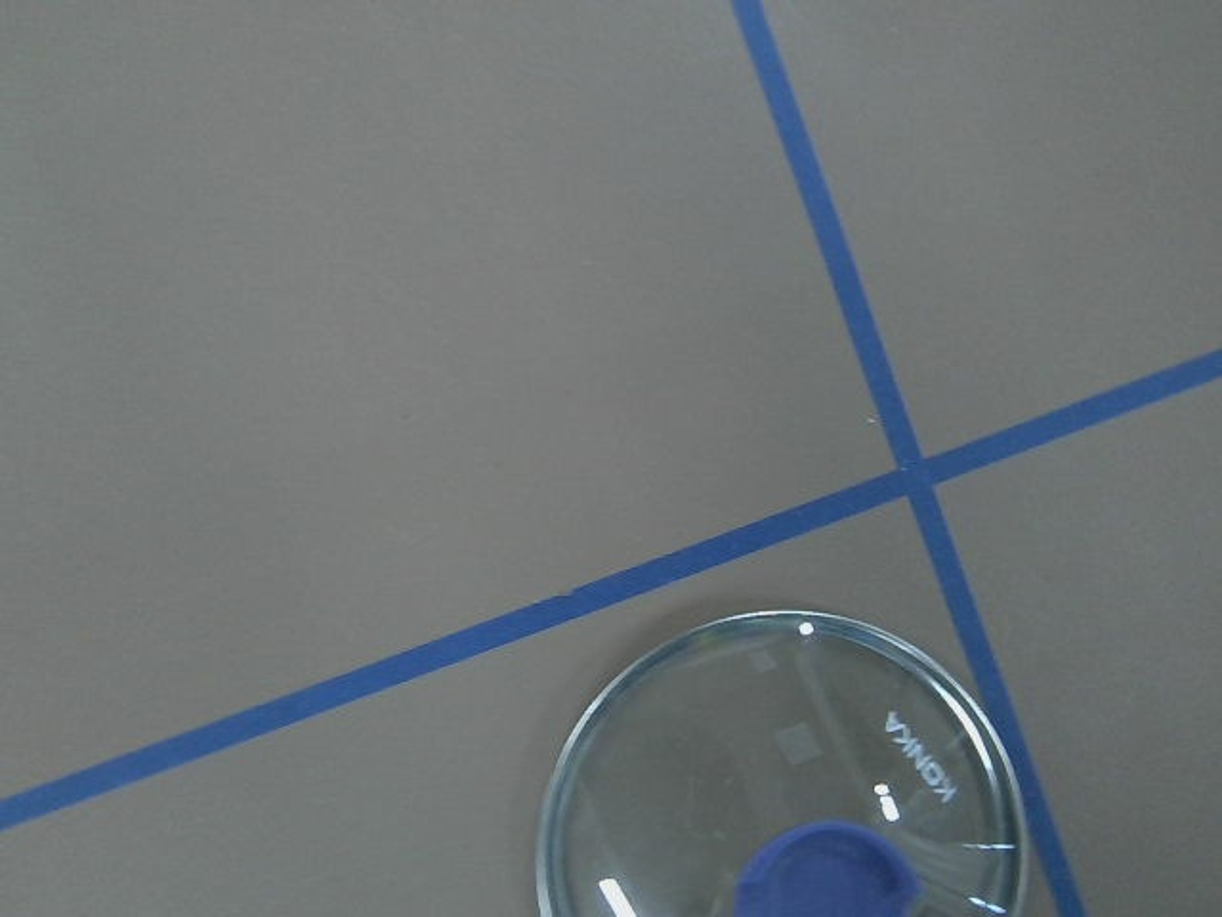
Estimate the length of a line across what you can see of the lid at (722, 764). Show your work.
Physical span ≈ 16.4 cm
Edge pixels: (558, 764), (1009, 764)
Span in pixels = 1009 - 558 = 451 px
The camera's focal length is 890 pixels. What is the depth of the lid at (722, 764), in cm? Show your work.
Depth = focal length × physical span / span in pixels = 890 × 16.4 / 451 = 32.4 cm
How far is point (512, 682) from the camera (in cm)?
31.4
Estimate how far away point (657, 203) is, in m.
0.32
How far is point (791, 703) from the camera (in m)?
0.32
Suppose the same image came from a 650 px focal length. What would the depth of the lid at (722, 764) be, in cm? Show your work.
Depth = focal length × physical span / span in pixels = 650 × 16.4 / 451 = 23.6 cm
